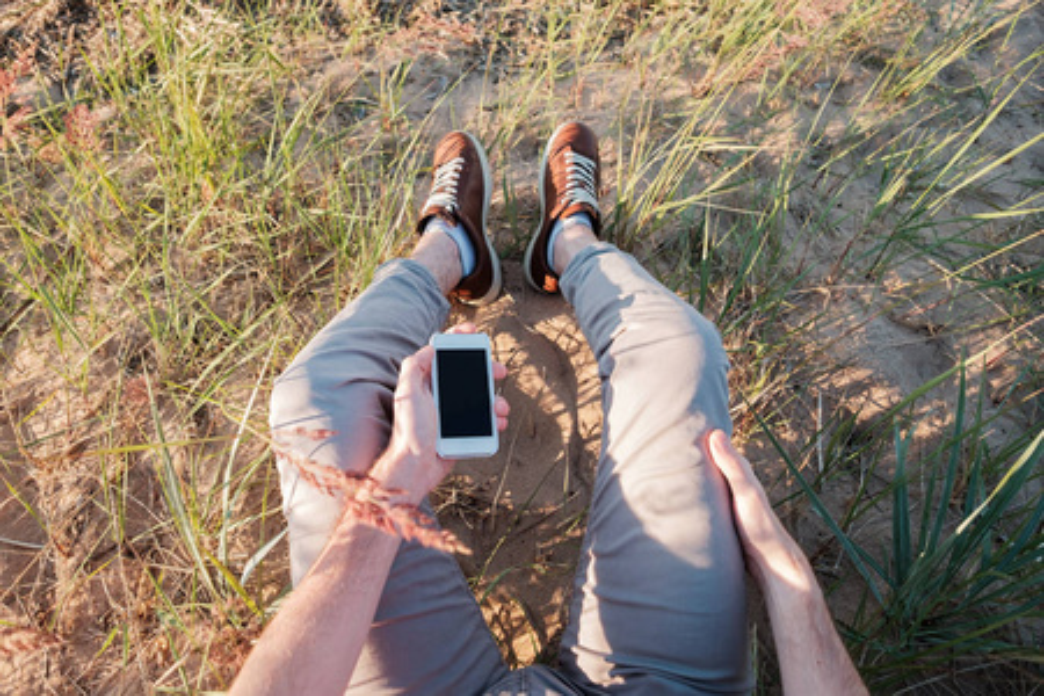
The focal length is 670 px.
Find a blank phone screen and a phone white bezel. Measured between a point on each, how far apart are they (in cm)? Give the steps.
Blank phone screen: at (465, 393), depth: about 69.3 cm
Phone white bezel: at (476, 441), depth: about 67.3 cm
Offset in the image plane: about 4.9 cm
Depth offset = 69.3 - 67.3 = 2.0 cm
Distance = sqrt(offset in the image plane^2 + depth offset^2) = sqrt(4.9^2 + 2.0^2) = 5.3 cm
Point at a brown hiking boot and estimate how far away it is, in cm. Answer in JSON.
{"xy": [465, 209], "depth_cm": 98.9}
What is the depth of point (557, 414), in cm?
86.4
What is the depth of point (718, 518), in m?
0.596
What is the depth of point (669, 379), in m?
0.668
